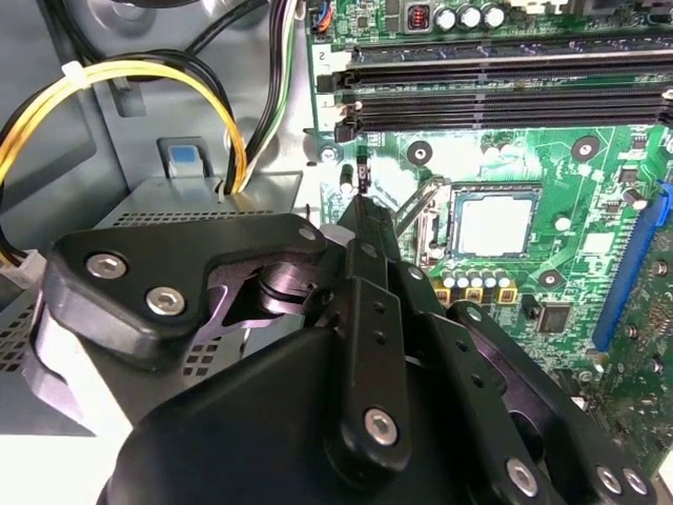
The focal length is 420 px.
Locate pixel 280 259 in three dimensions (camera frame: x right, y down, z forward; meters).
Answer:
(-0.014, 0.002, 0.104)

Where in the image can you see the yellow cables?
[127, 74]

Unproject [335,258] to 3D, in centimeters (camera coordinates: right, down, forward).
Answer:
(0.0, 0.2, 12.2)

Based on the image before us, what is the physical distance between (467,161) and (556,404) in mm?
130

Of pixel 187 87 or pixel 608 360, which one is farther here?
pixel 608 360

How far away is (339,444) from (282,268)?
56 mm

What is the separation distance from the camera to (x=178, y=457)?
0.174 feet

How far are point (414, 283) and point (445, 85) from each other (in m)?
0.10

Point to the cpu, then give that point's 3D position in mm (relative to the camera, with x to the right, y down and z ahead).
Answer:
(494, 223), at (80, -13, 209)

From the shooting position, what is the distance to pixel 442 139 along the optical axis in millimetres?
193

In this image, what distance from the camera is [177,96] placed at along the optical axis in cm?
20.1

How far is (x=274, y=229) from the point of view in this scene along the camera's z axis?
0.11m

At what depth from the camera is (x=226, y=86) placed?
0.20 meters

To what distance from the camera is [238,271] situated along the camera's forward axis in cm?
9.6

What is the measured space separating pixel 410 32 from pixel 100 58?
0.14 m

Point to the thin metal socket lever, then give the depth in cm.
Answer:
(417, 205), 21.0 cm

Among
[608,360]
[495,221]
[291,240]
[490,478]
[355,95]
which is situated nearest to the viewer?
[490,478]

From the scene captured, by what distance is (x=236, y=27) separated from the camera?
0.18 metres

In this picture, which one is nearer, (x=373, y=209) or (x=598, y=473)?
(x=598, y=473)

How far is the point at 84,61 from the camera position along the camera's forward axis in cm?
19.5
